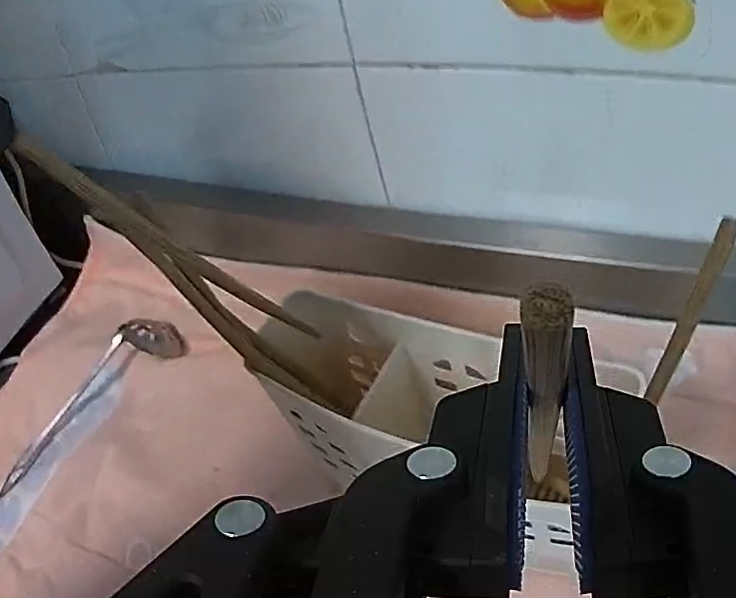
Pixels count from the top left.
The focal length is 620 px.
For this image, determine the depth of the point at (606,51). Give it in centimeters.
approx. 27.3 centimeters

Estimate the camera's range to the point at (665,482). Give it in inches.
approx. 2.9 inches

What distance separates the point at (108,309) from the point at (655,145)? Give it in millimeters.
approx. 530 millimeters

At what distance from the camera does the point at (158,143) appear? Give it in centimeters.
approx. 51.6 centimeters

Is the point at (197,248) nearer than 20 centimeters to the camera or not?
no

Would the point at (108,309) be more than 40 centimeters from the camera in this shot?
yes

